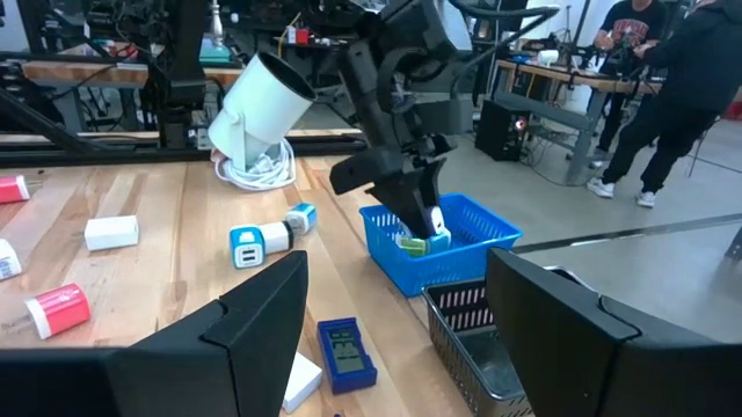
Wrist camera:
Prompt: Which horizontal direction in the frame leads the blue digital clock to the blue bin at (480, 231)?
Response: right

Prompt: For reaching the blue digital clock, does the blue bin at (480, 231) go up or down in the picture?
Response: down

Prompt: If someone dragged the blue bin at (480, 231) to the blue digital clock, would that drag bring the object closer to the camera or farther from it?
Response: closer

